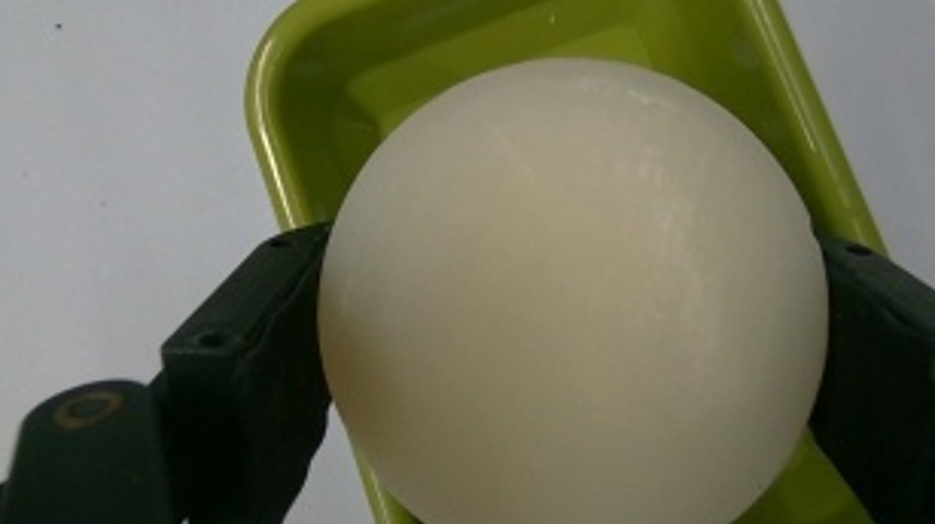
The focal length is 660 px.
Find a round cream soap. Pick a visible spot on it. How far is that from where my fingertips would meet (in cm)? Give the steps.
Where the fingertips would meet: at (544, 266), depth ≈ 11.2 cm
Round cream soap: at (571, 293), depth ≈ 6.7 cm
Forward = object depth - fingertip depth = 6.7 - 11.2 = -4.5 cm
Right of the fingertips ≈ -0.1 cm
Down from the fingertips ≈ -0.1 cm
Total distance = √(forward² + right² + down²) = √((-4.5)² + (-0.1)² + (-0.1)²) = 4.5 cm
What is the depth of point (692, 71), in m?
0.129
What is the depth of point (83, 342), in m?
0.151
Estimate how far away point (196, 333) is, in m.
0.066
